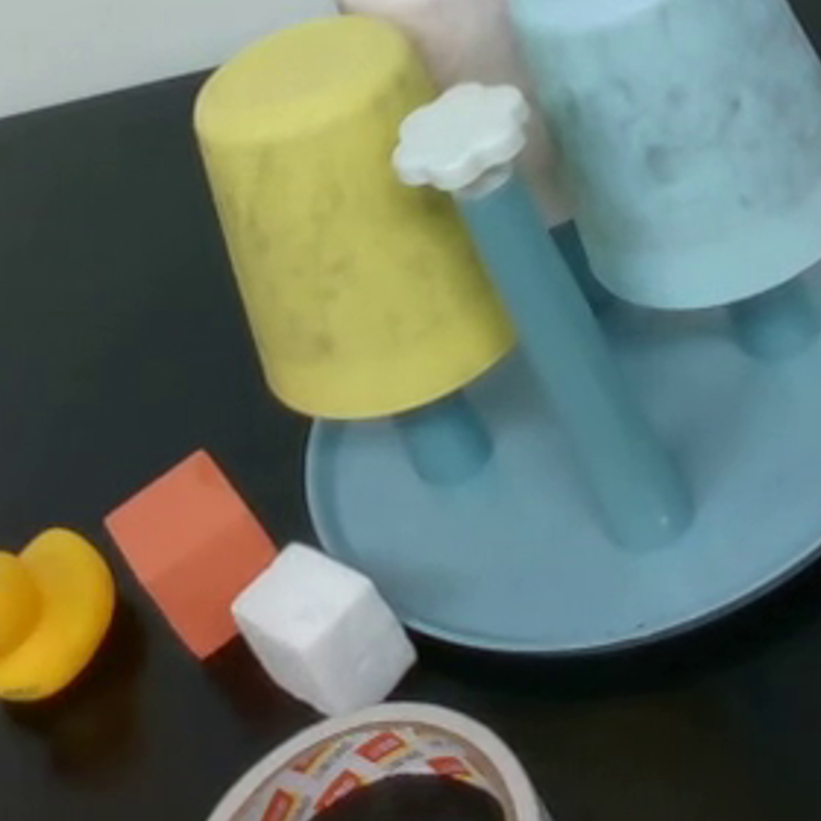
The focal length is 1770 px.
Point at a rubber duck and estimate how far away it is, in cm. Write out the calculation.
Position in the image: (27, 620)
Edges: (10, 552), (57, 694)
Apparent span = √((57 - 10)² + (694 - 552)²) = 150 px
Real span ≈ 3.9 cm
Depth = focal length · real span / apparent span = 1770 · 3.9 / 150 = 46.0 cm
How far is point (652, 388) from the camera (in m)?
0.456
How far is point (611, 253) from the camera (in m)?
0.410
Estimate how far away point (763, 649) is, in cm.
39.0
